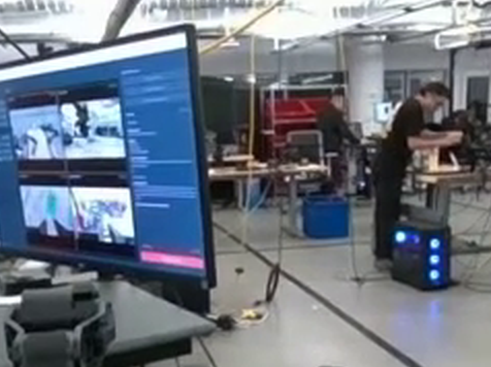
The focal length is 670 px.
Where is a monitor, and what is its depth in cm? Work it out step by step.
Pixel: (87, 112)
Endpoints: (80, 51), (102, 270)
Size in pixels = √((102 - 80)² + (270 - 51)²) = 220 px
Actual size ≈ 40.9 cm
Depth = focal length × actual size / size in pixels = 670 × 40.9 / 220 = 124.6 cm
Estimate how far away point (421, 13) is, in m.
5.41
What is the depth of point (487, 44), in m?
5.37
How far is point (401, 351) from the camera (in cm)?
387.0
